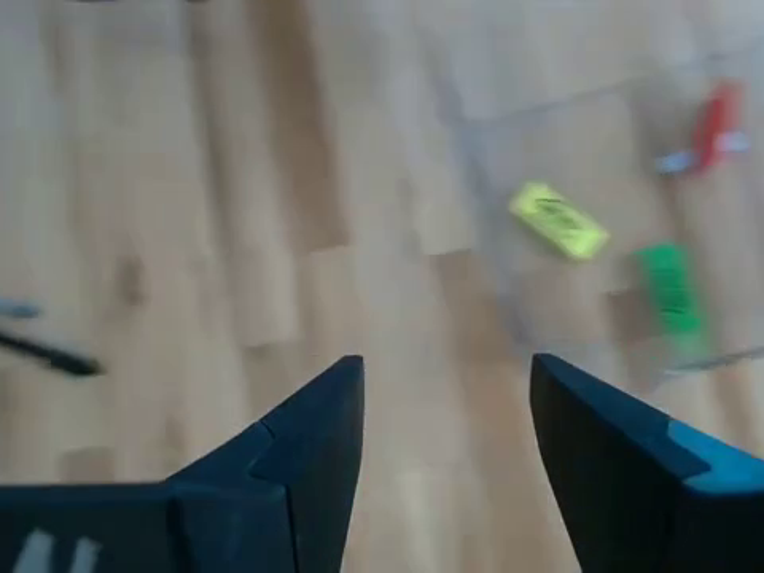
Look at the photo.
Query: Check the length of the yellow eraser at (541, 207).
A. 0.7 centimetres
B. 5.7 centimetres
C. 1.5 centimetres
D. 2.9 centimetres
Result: B
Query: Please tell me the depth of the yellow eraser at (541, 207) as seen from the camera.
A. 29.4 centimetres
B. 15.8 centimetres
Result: A
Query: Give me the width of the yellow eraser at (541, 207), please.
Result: 2.2 centimetres
